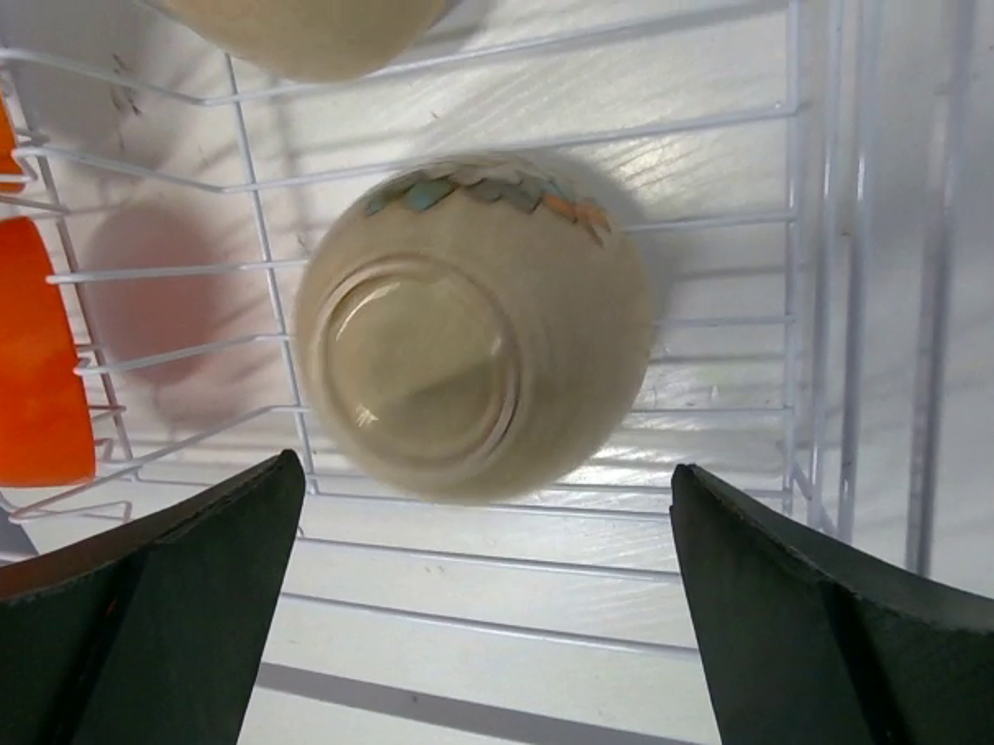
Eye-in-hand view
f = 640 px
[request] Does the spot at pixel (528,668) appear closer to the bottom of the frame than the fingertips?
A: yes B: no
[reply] A
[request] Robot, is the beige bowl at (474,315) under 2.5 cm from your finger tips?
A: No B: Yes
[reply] A
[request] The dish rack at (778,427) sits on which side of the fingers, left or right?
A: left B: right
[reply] B
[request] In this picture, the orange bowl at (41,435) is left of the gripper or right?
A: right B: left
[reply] B
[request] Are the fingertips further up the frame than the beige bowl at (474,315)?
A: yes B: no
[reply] B
